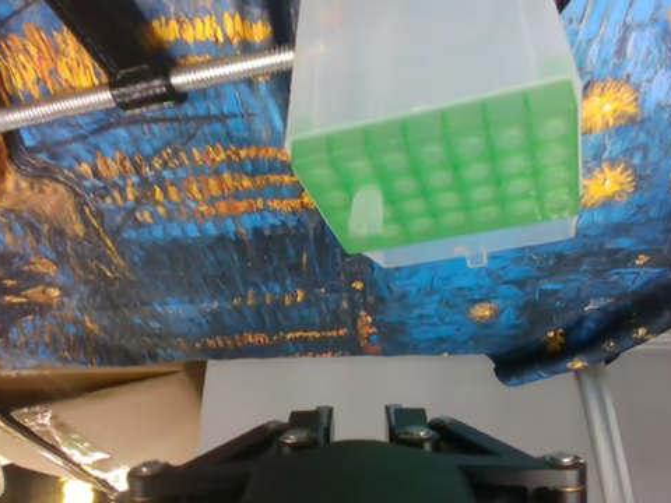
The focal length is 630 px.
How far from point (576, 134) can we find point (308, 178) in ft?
0.381

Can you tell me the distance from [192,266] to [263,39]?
0.983ft

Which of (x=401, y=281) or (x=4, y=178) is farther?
(x=401, y=281)

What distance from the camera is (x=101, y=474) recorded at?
1.617 metres

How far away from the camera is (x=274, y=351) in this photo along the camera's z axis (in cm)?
81.9

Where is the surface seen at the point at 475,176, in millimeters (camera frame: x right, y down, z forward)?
(63, -34, 281)

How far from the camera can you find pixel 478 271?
63.6 cm

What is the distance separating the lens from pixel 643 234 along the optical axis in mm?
572

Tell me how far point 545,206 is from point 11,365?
706mm

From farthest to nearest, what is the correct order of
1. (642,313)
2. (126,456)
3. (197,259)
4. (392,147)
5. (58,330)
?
(126,456), (58,330), (642,313), (197,259), (392,147)

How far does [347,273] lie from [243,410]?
34.5cm

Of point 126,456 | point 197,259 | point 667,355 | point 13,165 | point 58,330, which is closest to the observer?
point 13,165

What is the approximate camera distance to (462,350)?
81.3cm

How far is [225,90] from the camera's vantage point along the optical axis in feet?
1.386

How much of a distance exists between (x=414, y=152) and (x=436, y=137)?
0.013 metres

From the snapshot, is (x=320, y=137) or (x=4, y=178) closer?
(x=320, y=137)

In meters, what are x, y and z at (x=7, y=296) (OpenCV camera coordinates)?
(-0.338, 0.047, 0.676)

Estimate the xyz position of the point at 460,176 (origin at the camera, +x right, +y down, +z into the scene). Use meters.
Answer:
(0.056, -0.034, 0.282)

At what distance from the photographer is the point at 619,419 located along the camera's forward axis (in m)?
0.765

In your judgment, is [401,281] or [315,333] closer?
[401,281]

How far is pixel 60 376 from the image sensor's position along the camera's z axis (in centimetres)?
123.7

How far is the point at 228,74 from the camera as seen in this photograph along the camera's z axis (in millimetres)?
386

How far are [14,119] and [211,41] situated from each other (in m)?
0.144
